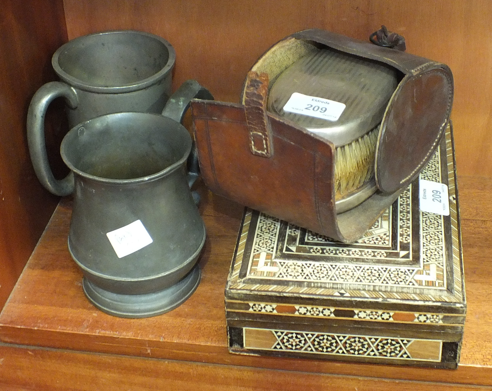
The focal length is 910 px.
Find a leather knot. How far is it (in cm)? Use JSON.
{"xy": [387, 39], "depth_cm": 60.8}
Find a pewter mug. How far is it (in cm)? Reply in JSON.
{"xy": [125, 197], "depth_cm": 58.0}
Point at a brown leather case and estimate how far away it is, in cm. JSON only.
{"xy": [305, 157], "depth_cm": 52.9}
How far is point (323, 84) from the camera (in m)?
0.585
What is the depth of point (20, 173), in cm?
65.5
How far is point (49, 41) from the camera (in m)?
0.690
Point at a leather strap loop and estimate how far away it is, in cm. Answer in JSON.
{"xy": [258, 114], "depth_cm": 53.0}
